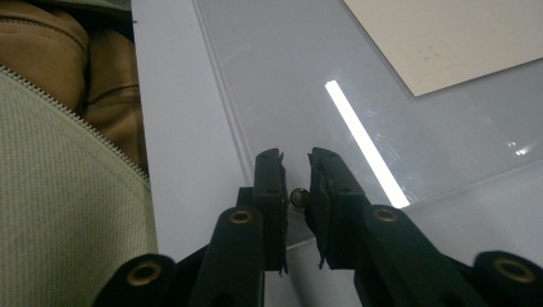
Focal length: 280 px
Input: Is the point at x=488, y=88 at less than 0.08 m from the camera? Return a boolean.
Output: false
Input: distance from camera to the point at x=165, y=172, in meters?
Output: 0.130
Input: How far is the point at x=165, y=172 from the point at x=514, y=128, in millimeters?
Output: 163
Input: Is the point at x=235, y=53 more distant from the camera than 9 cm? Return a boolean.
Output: true
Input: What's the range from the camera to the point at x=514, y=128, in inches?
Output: 5.1
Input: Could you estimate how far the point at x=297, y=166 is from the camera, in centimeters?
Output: 11.7
